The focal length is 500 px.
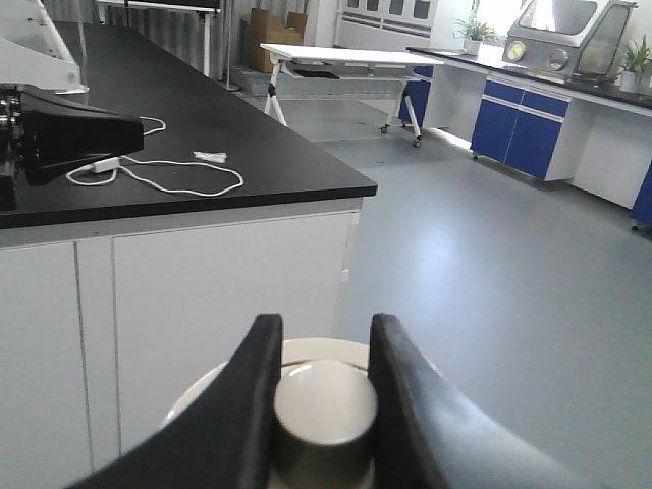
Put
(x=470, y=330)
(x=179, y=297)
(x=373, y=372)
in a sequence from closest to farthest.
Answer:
(x=373, y=372), (x=179, y=297), (x=470, y=330)

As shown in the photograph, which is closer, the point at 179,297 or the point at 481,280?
the point at 179,297

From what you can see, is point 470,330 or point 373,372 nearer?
point 373,372

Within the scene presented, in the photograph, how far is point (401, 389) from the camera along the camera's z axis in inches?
3.50

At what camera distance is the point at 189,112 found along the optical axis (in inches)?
57.29

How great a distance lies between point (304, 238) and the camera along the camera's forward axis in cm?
106.5

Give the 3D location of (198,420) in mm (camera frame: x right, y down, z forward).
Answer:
(-21, 31, 83)

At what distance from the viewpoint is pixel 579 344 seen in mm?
1991

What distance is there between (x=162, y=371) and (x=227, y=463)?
1.037 metres

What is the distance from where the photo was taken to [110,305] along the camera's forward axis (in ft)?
2.985

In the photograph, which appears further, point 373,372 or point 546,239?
point 546,239

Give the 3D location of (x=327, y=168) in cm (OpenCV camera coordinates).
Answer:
(0.8, -14.3, 114.5)

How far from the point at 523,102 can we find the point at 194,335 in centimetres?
351.2

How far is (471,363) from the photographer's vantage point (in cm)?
181.5

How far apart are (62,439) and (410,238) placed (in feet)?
6.669

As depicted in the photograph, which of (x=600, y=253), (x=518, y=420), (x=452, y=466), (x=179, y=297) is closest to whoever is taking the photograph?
(x=452, y=466)

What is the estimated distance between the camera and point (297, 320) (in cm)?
116.0

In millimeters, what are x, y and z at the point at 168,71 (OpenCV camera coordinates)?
(-615, -632, 1996)

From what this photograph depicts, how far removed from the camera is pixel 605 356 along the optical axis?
6.361ft

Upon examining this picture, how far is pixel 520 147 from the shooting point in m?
3.886

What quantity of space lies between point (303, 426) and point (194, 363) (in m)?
1.033

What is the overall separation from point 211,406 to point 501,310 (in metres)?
2.248

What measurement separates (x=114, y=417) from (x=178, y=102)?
0.932 m
